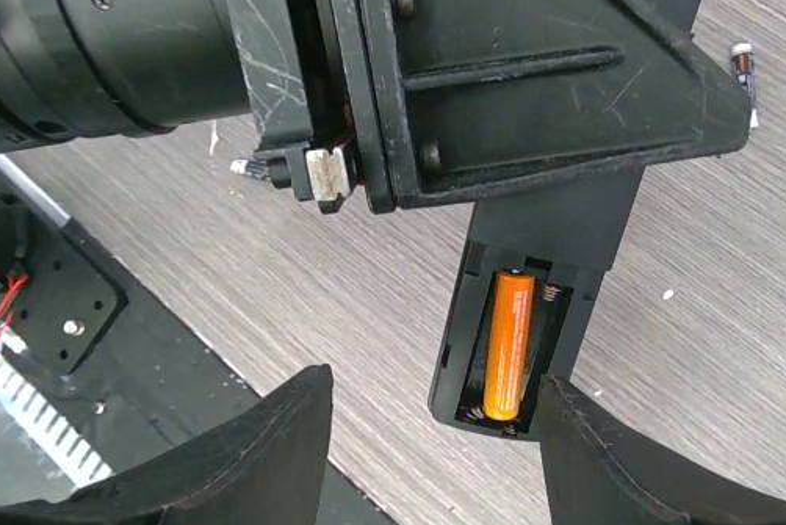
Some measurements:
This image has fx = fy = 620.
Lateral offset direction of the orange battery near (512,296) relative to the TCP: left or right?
right
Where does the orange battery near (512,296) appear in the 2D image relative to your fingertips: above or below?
above
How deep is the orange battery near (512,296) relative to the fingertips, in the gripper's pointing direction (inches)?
0.9 in
